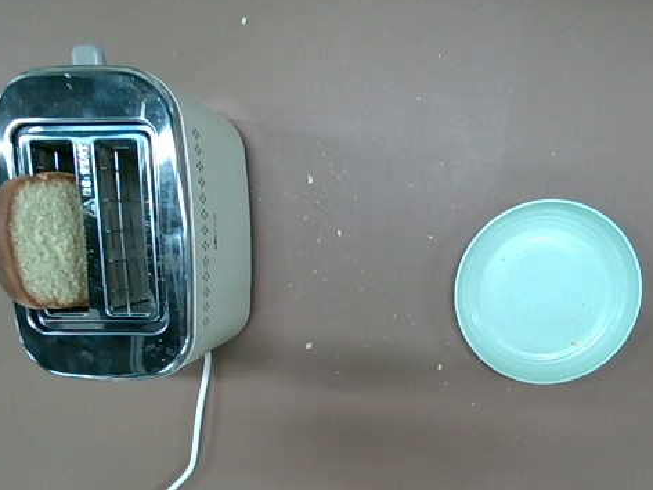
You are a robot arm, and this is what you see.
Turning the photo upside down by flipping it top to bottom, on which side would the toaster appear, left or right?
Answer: left
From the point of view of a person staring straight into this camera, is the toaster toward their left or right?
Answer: right
